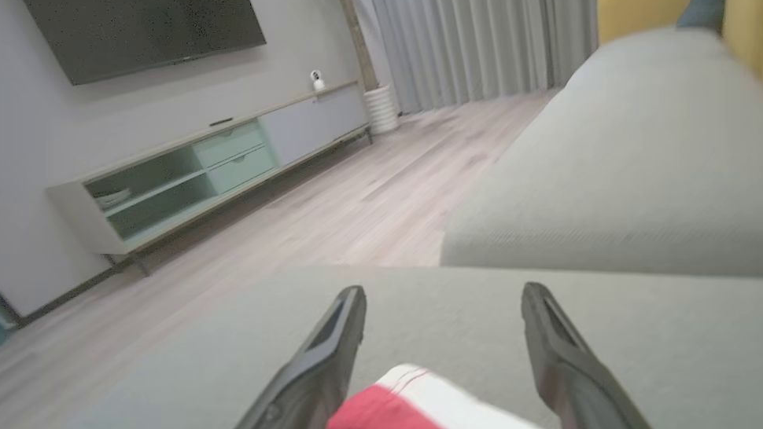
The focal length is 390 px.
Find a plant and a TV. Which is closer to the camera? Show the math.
Plant: at (355, 33), depth ~ 319.8 cm
TV: at (135, 12), depth ~ 192.9 cm
Compare the depths: 192.9 < 319.8
Answer: TV
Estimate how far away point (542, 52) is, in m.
3.256
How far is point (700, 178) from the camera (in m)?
0.505
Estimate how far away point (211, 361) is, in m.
0.403
